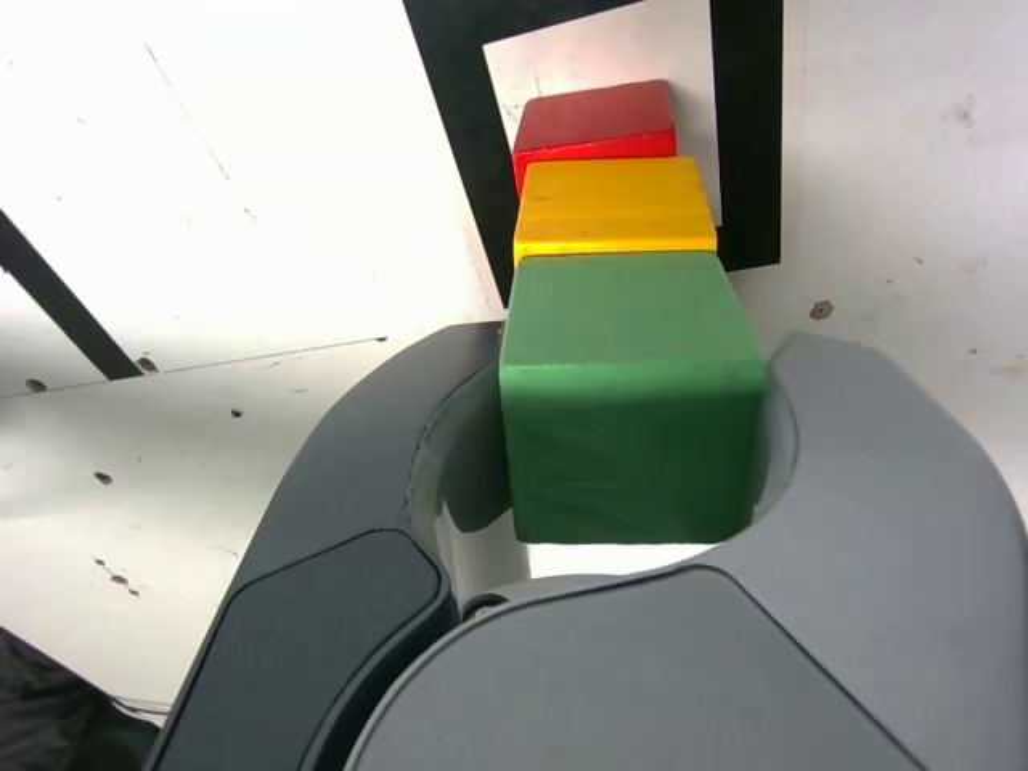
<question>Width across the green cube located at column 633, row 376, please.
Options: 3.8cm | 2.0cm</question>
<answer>3.8cm</answer>
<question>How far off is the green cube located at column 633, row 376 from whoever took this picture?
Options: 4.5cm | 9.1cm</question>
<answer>9.1cm</answer>
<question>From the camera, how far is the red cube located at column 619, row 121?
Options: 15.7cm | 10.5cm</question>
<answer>15.7cm</answer>
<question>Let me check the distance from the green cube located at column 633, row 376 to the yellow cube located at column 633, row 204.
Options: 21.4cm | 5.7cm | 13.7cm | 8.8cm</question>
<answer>5.7cm</answer>
